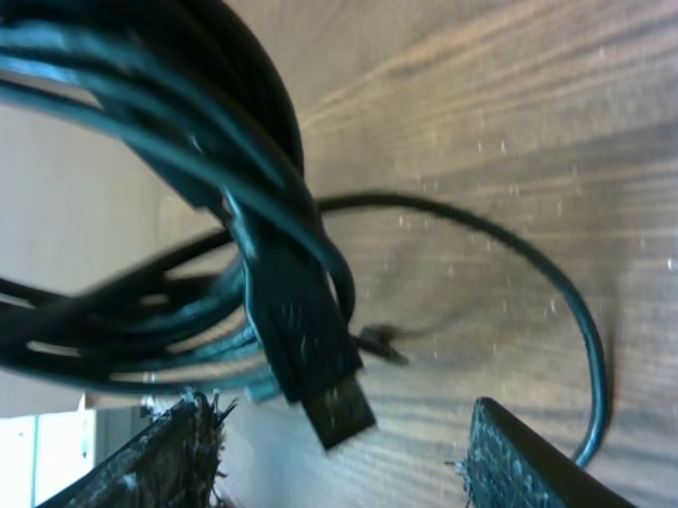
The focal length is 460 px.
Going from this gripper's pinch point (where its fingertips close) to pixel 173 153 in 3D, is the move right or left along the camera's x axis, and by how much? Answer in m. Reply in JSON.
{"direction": "left", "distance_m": 0.031}

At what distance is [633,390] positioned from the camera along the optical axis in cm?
14.6

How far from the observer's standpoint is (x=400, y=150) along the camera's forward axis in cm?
25.1

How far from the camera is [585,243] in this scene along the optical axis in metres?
0.16

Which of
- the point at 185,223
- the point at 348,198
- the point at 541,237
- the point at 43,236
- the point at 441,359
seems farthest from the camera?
the point at 43,236

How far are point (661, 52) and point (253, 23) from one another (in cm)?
40.6

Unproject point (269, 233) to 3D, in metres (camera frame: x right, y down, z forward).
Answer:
(-0.014, -0.004, 0.094)

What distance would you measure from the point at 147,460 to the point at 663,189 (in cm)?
15.7

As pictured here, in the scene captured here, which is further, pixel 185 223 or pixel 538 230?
pixel 185 223

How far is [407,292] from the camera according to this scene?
243mm

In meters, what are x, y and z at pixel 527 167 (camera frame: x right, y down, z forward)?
(0.076, -0.035, 0.183)

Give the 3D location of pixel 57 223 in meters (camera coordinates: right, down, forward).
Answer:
(-0.466, -0.050, 0.763)

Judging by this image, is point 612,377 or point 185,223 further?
point 185,223

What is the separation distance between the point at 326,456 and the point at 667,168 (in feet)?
0.85

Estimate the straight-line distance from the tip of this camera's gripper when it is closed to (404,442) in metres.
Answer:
0.16

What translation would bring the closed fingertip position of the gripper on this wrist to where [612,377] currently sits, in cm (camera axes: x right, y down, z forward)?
(9.0, 0.7, 5.6)

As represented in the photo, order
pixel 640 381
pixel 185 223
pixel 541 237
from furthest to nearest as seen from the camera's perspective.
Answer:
pixel 185 223 > pixel 541 237 > pixel 640 381

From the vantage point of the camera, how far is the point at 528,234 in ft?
0.59

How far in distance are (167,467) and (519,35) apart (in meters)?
0.20

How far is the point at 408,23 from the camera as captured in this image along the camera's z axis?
0.25m

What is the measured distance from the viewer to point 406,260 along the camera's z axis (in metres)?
0.24

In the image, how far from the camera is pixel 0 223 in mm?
723

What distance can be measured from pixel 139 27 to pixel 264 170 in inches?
1.20

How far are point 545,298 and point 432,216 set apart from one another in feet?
0.24

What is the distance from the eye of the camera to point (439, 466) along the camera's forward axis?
0.716 feet

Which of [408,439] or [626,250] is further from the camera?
[408,439]

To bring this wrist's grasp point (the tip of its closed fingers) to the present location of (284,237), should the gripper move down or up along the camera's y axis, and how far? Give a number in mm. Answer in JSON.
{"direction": "up", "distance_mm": 38}
